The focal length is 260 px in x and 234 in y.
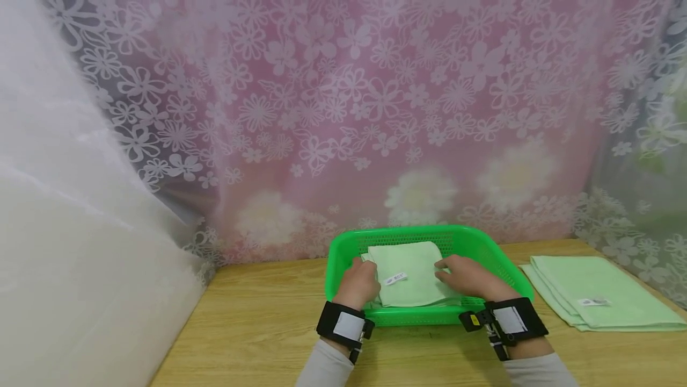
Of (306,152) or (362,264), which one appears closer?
(362,264)

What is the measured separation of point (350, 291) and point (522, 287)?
12.85 inches

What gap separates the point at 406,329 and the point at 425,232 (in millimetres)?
253

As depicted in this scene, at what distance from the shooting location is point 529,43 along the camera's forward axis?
1.492ft

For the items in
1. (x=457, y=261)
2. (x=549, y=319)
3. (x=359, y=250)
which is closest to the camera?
(x=457, y=261)

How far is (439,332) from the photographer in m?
0.502

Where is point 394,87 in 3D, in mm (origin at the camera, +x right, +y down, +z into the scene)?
(102, -216, 474)

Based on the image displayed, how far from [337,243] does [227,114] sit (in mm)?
388

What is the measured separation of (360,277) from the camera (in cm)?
43.6

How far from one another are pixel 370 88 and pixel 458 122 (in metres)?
0.204

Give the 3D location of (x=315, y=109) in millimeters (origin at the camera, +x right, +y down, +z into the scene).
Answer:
(-46, -186, 516)

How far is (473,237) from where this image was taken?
60.8 centimetres

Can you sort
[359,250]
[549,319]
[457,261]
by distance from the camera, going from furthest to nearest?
1. [359,250]
2. [549,319]
3. [457,261]

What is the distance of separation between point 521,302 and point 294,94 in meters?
0.516

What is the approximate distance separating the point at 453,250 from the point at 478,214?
118 mm

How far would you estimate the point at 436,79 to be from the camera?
0.479 metres

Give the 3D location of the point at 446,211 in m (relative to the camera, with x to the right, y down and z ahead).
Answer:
(0.271, 0.049, 0.650)

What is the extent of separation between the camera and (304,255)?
72.9cm

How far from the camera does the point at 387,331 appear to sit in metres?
0.511

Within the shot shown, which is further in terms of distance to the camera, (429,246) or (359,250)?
(359,250)

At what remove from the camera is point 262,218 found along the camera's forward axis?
65.1 cm

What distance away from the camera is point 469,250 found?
2.035 feet

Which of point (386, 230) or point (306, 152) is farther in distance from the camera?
point (386, 230)
